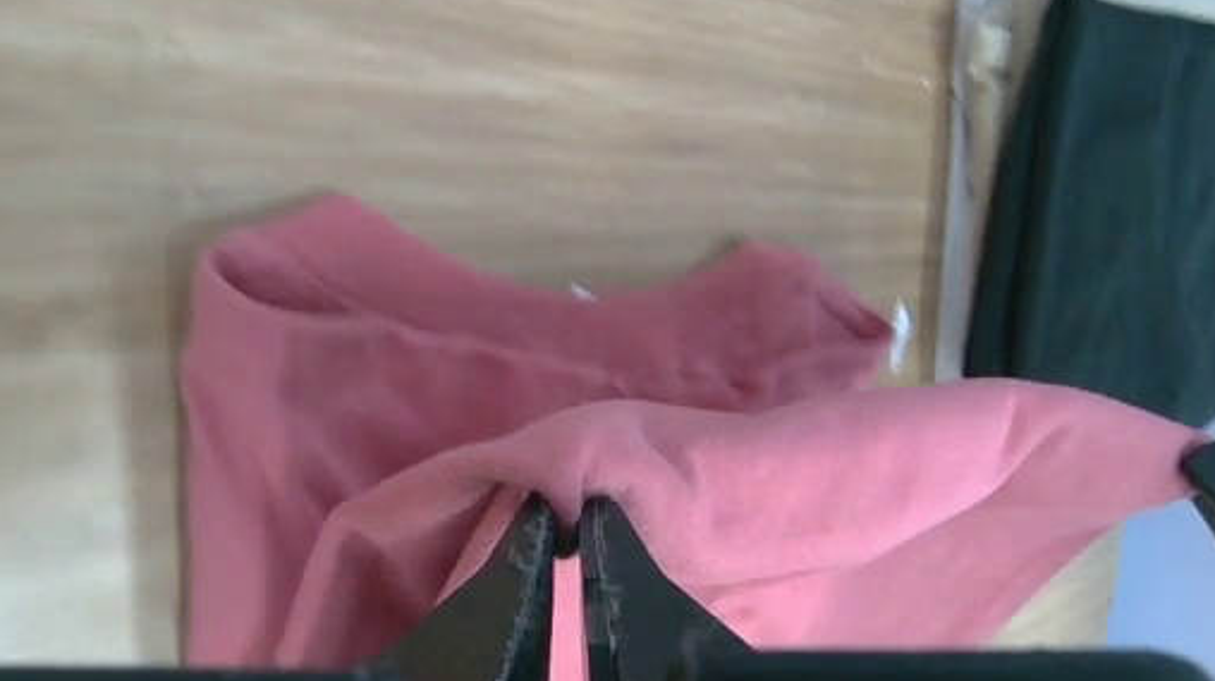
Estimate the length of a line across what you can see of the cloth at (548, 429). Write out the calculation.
Actual size ≈ 24.8 cm
Edge pixels: (188, 436), (1161, 418)
Size in the image = √((1161 - 188)² + (436 - 418)²) = 973 px
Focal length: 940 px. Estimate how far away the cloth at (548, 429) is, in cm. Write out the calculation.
Depth = focal length · actual size / size in the image = 940 · 24.8 / 973 = 24.0 cm
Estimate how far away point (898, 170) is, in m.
0.37
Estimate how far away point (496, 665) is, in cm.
8.0
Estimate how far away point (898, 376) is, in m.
0.39
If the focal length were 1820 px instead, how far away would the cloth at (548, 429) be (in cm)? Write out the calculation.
Depth = focal length · actual size / size in the image = 1820 · 24.8 / 973 = 46.4 cm
